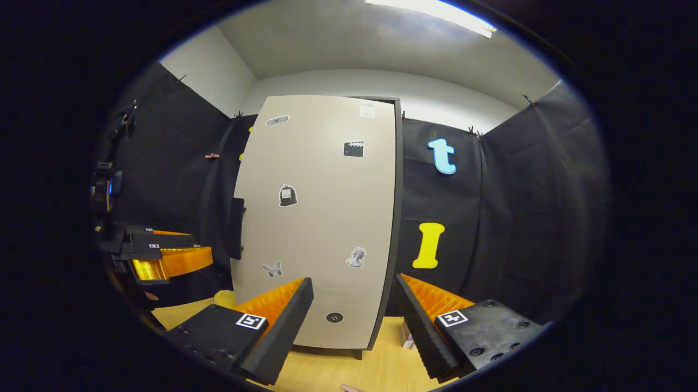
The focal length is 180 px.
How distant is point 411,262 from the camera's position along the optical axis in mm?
898

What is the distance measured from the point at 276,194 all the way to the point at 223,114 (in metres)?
1.582

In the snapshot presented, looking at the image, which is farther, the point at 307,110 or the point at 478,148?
the point at 478,148

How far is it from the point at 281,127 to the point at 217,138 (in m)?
1.292

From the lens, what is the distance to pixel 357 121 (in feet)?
1.321

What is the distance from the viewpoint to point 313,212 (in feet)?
1.223

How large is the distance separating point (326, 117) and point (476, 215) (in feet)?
3.509

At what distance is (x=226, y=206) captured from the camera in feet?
3.286

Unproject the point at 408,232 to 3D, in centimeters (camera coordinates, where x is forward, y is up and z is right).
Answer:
(93.6, -20.6, 33.2)

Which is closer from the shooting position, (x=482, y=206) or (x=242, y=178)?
(x=242, y=178)

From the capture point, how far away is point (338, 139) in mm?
395

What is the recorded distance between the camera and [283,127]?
0.402 m

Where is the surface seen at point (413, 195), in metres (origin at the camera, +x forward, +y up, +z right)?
(0.977, 0.034, 0.373)

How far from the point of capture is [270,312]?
0.082 meters

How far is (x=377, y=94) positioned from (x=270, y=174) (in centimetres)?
138.1

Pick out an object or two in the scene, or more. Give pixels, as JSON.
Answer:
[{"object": "light wooden tabletop", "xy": [338, 369]}, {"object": "handle", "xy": [237, 228]}]

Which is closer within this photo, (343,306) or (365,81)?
(343,306)

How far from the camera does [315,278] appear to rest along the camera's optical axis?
351mm
